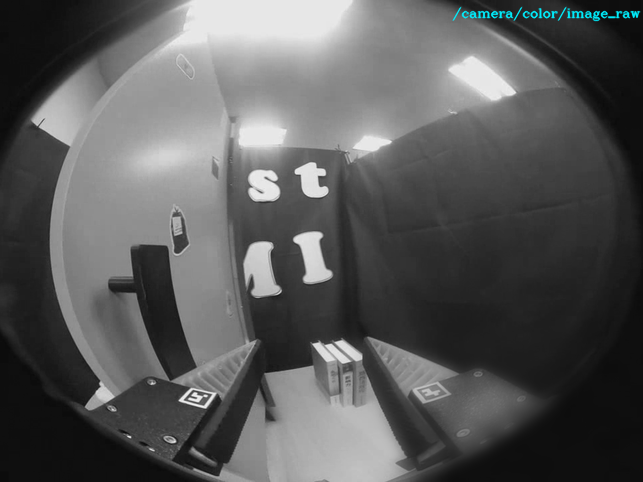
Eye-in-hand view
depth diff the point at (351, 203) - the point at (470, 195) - 58 cm
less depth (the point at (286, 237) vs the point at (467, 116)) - The point at (467, 116)
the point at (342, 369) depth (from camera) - 48 cm
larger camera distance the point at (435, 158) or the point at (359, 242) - The point at (359, 242)
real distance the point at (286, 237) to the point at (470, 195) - 93 cm
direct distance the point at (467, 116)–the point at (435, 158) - 32 cm
